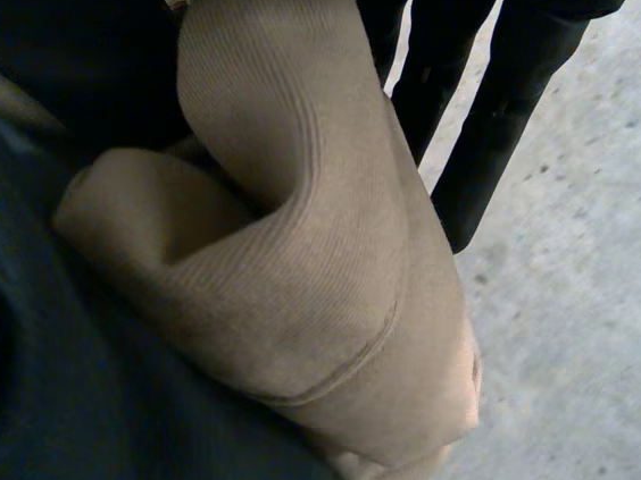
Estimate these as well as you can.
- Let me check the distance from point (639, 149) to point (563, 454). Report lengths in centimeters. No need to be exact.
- ~34 centimeters
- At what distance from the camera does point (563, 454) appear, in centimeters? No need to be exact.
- ~46 centimeters
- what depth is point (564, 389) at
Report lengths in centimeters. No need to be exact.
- ~47 centimeters
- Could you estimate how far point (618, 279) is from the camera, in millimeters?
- ~483 millimeters
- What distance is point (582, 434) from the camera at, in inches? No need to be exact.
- ~18 inches
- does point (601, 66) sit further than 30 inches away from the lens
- no
